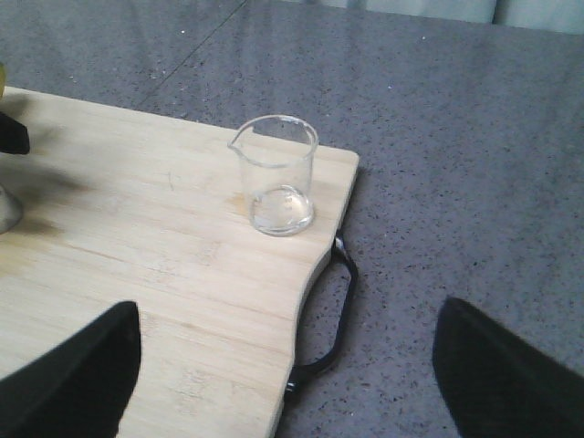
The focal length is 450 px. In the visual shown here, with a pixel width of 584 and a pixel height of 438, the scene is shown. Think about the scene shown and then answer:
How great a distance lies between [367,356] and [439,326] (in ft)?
0.443

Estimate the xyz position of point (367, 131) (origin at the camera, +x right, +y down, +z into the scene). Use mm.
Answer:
(63, -68, 393)

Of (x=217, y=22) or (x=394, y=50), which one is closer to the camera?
(x=394, y=50)

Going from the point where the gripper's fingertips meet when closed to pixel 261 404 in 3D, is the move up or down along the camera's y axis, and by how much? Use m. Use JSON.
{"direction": "down", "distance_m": 0.057}

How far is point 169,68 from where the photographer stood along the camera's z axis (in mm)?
470

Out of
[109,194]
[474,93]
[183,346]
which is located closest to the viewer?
[183,346]

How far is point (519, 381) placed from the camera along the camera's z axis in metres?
0.079

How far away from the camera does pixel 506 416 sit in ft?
0.273

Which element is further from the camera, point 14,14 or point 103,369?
point 14,14

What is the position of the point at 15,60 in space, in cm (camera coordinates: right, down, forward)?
(-29.8, -15.8, 47.8)

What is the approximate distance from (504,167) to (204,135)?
0.787ft

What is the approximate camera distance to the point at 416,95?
438 millimetres

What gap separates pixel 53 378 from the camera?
77 mm

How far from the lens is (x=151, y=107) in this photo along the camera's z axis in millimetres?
417

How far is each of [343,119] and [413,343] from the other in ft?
0.737

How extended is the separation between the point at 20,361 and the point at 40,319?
0.078 feet

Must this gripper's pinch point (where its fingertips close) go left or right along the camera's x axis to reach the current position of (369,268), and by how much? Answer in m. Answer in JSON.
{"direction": "right", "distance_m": 0.046}

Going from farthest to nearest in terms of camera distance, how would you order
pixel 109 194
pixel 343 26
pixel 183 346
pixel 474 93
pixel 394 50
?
pixel 343 26, pixel 394 50, pixel 474 93, pixel 109 194, pixel 183 346

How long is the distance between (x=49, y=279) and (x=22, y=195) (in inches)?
3.28

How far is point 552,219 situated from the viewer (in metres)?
0.318

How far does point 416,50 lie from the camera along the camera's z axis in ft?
1.669

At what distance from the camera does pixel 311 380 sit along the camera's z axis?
0.232 m

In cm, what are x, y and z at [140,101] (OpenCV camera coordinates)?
(-14.7, -10.2, 42.4)

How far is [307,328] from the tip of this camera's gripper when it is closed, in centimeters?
14.1

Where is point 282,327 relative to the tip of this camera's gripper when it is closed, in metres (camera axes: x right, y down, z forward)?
(-0.008, 0.030, 0.116)

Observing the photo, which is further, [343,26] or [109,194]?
[343,26]

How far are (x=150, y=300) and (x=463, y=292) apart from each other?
0.183m
